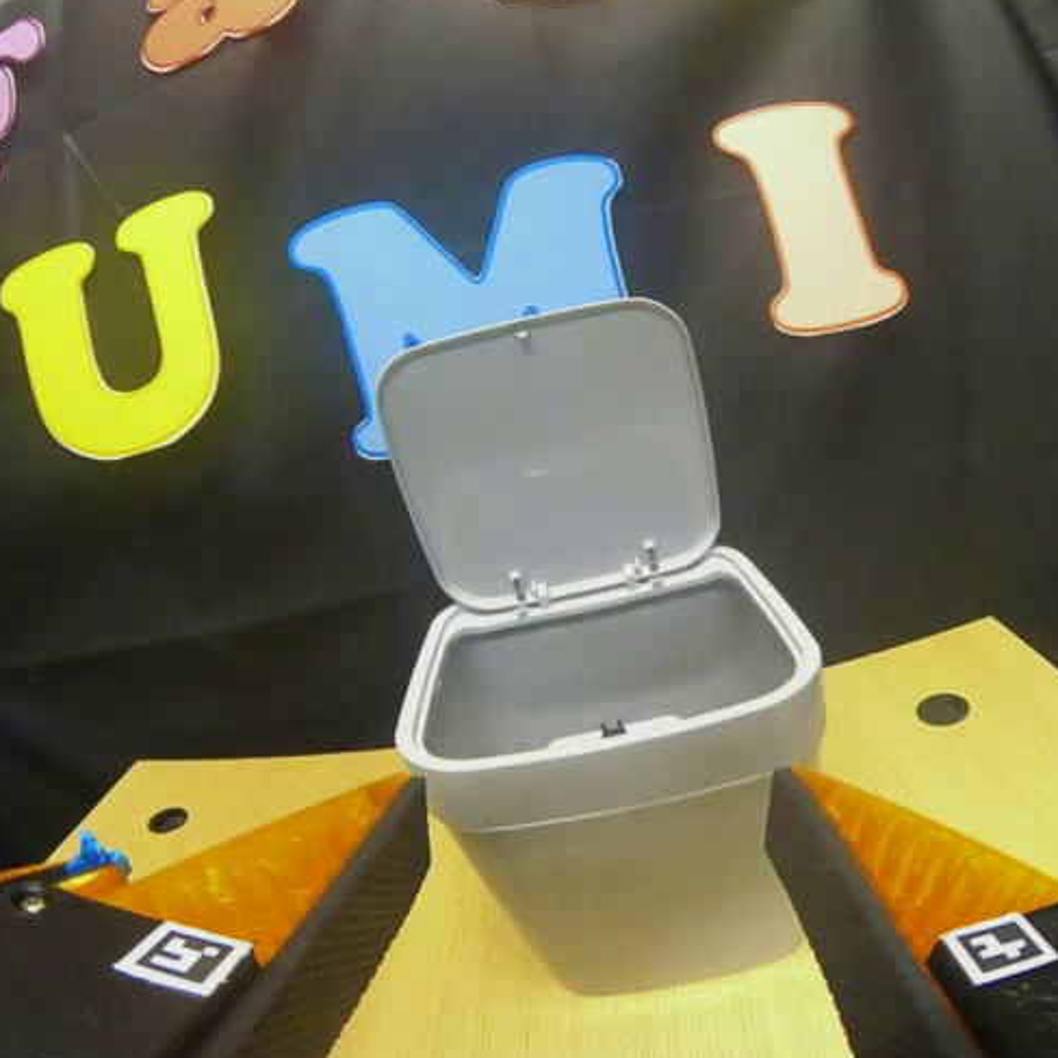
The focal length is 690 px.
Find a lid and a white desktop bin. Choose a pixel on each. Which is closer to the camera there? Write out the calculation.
Lid: at (536, 408), depth ≈ 40.7 cm
White desktop bin: at (612, 690), depth ≈ 46.6 cm
Compare the depths: 40.7 < 46.6
Closer: lid
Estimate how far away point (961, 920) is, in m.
0.08
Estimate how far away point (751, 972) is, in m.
0.37
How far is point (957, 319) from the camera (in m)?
0.72
